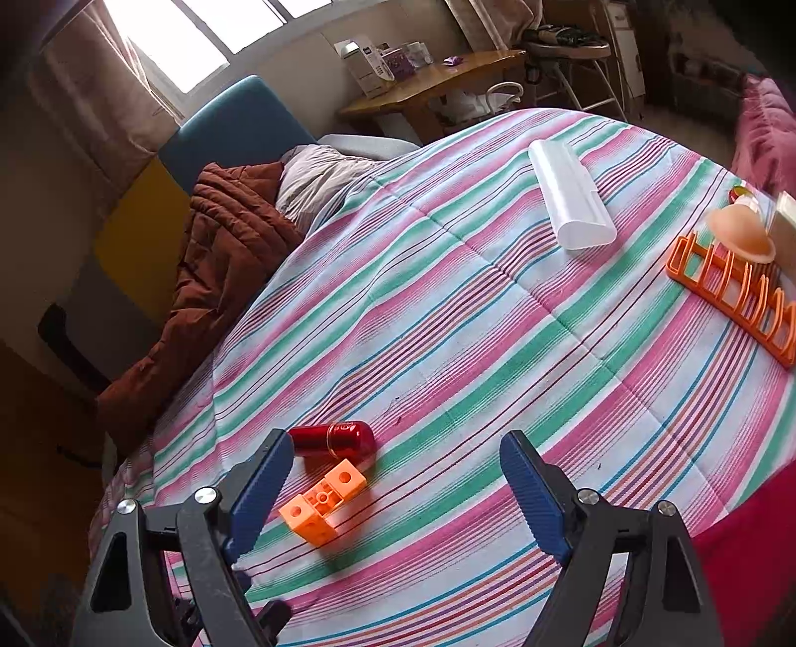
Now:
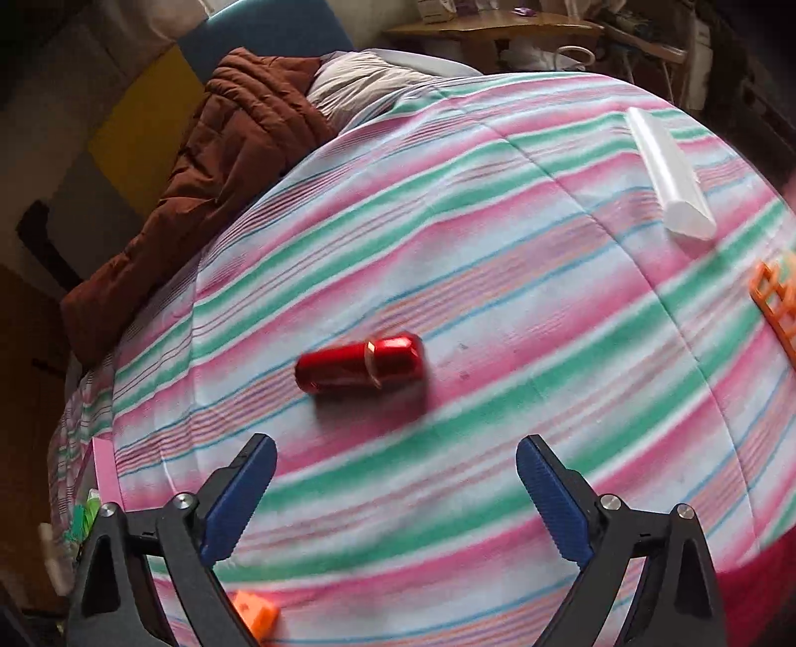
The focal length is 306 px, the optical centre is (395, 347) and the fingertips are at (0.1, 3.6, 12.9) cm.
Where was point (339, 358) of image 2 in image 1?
[314, 433]
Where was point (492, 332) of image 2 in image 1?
[417, 383]
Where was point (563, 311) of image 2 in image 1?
[470, 354]
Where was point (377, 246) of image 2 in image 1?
[337, 334]
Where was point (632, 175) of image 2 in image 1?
[534, 212]
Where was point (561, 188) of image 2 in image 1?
[470, 249]
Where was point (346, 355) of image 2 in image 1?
[318, 432]
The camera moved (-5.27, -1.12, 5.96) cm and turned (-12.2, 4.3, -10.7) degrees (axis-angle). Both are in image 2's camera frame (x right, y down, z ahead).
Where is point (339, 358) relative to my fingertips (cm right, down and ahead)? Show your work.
Match in image 1: (314, 433)
Lens distortion: too large to triangulate
Depth by eye ≈ 15.3 cm
Right of the camera = (x - centre x) * depth / focal length = (339 - 395) * 15.3 / 306 = -2.8 cm
Down from the camera = (y - centre y) * depth / focal length = (358 - 347) * 15.3 / 306 = 0.6 cm
From the fingertips = (right, down, depth) - fingertips = (-2.8, 0.6, 15.3) - (0.1, 3.6, 12.9) = (-2.9, -3.0, 2.4) cm
If I closed now, would that point be between the fingertips? no
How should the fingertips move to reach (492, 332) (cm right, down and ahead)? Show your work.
Match in image 1: (417, 383)
Lens distortion: small
Corrected for the turn = (417, 383) rotated by (12.2, -4.3, 10.7) degrees = (393, 319)
Parallax in x = 393 - 492 = -99 px
Pixels from centre = 393 - 395 = -2 px
Depth = (focal length * move right - pixels from centre * move ahead) / parallax = (306 * (-5.27) - (-2) * 5.96) / (-99) = (-1612.62 - (-11.92)) / (-99) = -1600.7 / (-99) = 16.2 cm
Right of the camera ≈ 5.3 cm
Down from the camera ≈ -0.8 cm
From the fingertips = (right, down, depth) - fingertips = (5.3, -0.8, 16.2) - (0.1, 3.6, 12.9) = (5.2, -4.4, 3.3) cm
If I closed now, would that point be between the fingertips? no
